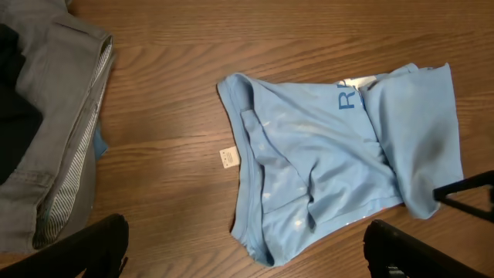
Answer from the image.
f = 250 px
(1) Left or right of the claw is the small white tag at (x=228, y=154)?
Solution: Should be left.
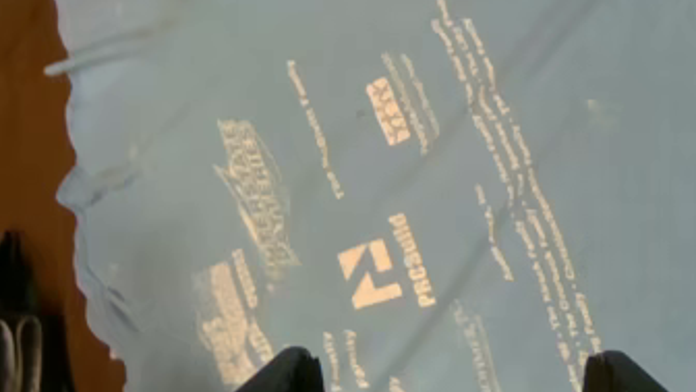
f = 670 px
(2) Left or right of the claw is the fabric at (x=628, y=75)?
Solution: Should be right.
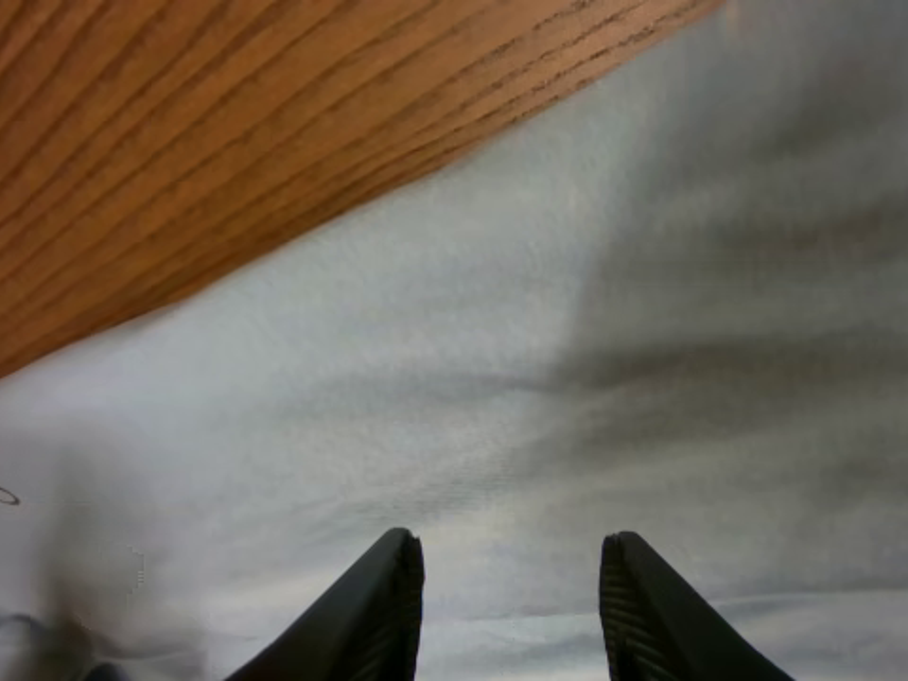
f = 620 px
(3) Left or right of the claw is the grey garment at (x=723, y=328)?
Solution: Should be right.
